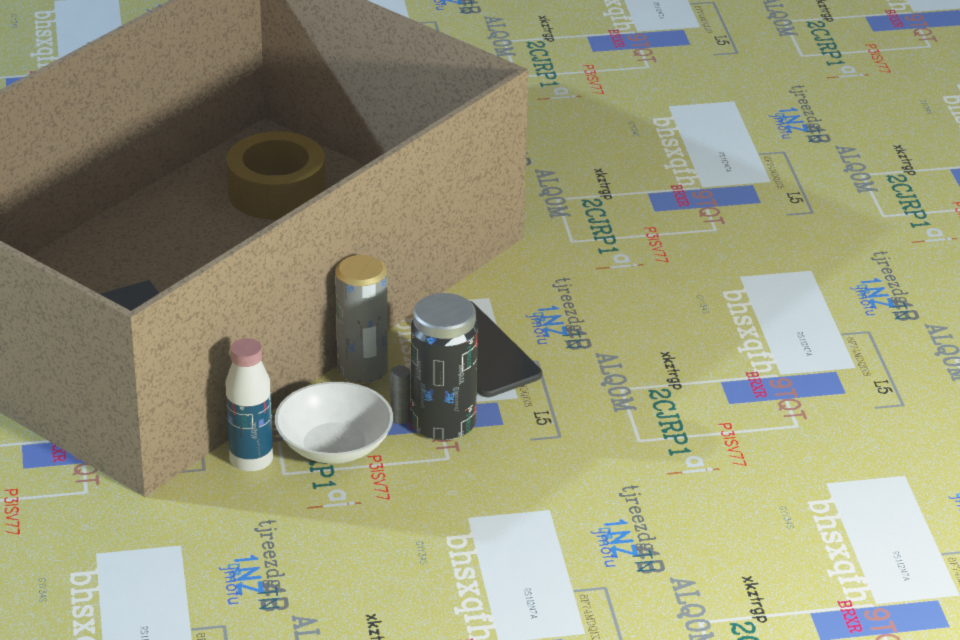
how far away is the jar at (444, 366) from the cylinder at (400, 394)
Approximately 8 centimetres

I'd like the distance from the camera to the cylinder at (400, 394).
Approximately 276 centimetres

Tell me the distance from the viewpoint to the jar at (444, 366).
Approximately 270 centimetres

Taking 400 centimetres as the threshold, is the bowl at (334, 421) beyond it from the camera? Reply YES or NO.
NO

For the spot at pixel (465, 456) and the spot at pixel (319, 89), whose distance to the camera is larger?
The spot at pixel (319, 89)

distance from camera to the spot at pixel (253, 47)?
Approximately 319 centimetres

